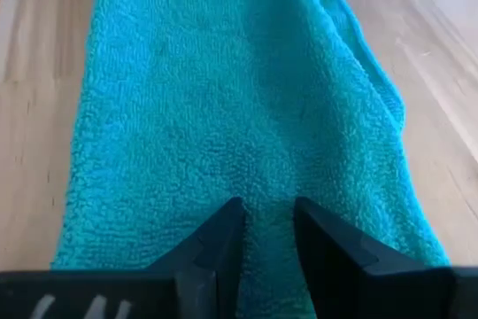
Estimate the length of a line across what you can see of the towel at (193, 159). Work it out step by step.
Real size: about 13.6 cm
Edge pixels: (72, 159), (405, 159)
Apparent size = 405 - 72 = 333 px
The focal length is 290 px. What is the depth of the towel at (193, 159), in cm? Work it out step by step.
Distance from the camera = focal length * real size / apparent size = 290 * 13.6 / 333 = 11.8 cm
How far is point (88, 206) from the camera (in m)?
0.105
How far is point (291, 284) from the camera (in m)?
0.099
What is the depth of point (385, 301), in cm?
5.0
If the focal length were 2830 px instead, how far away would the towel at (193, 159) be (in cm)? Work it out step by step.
Distance from the camera = focal length * real size / apparent size = 2830 * 13.6 / 333 = 115.6 cm
